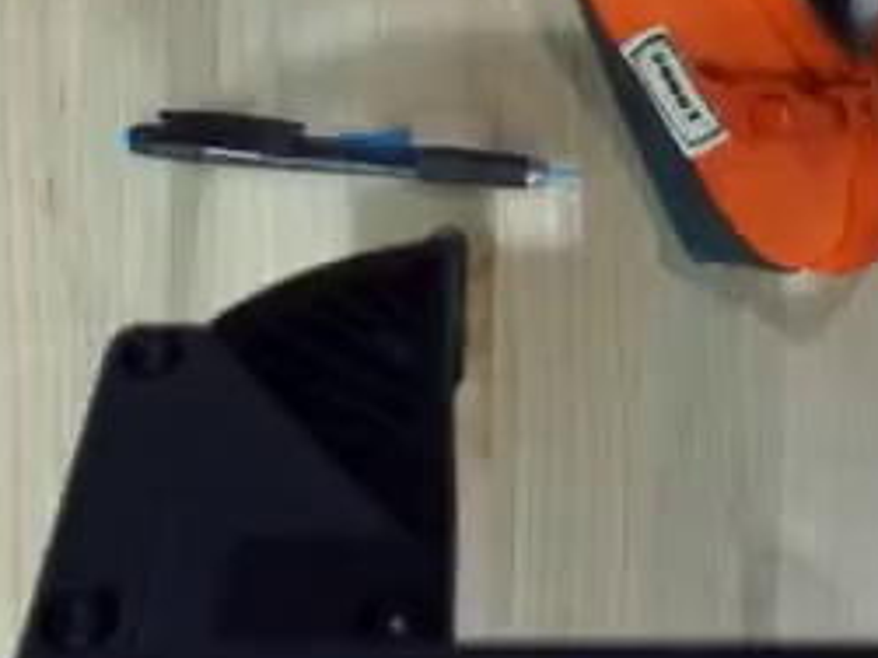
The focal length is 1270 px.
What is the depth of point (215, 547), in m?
0.11
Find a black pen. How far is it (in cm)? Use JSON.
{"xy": [204, 138], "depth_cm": 40.3}
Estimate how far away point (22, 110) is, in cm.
41.6
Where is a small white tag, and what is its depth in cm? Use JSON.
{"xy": [655, 57], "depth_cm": 35.5}
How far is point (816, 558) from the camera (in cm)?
39.7
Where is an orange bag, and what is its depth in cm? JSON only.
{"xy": [771, 75], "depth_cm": 32.0}
